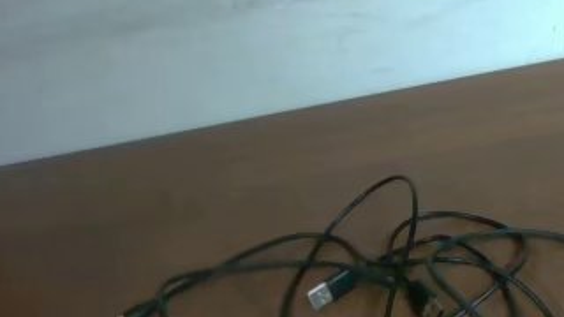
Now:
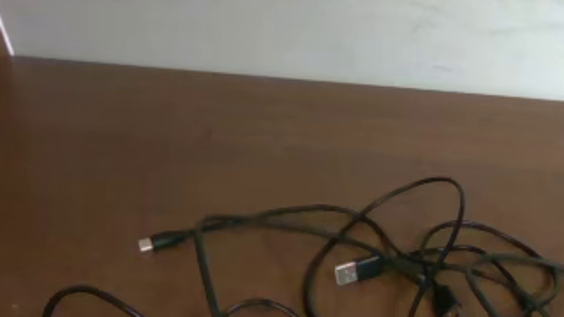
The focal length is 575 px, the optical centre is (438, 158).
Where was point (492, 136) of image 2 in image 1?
[441, 122]
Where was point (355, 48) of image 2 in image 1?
[289, 74]
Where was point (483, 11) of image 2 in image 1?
[401, 4]
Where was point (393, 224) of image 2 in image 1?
[359, 235]
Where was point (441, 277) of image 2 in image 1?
[414, 273]
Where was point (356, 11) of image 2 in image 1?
[279, 38]
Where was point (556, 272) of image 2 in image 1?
[523, 237]
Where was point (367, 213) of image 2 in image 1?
[331, 232]
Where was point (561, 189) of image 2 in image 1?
[516, 155]
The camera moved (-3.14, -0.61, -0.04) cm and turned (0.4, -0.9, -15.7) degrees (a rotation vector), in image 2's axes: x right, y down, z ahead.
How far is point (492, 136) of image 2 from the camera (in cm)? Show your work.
Same point in image 1: (441, 122)
Lens distortion: small
Corrected for the turn = (441, 122) rotated by (-0.4, 0.9, 15.7) degrees = (459, 129)
Shift in x = 459 - 492 = -33 px
Pixels from centre = 459 - 438 = 21 px
Depth = (focal length * move right - pixels from centre * move ahead) / shift = (575 * (-3.14) - 21 * (-0.04)) / (-33) = (-1805.5 - (-0.84)) / (-33) = -1804.66 / (-33) = 54.7 cm
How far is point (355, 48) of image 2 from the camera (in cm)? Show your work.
Same point in image 1: (289, 74)
Lens distortion: small
Corrected for the turn = (289, 74) rotated by (-0.4, 0.9, 15.7) degrees = (326, 43)
Shift in x = 326 - 355 = -29 px
Pixels from centre = 326 - 438 = -112 px
Depth = (focal length * move right - pixels from centre * move ahead) / shift = (575 * (-3.14) - (-112) * (-0.04)) / (-29) = (-1805.5 - 4.48) / (-29) = -1809.98 / (-29) = 62.4 cm
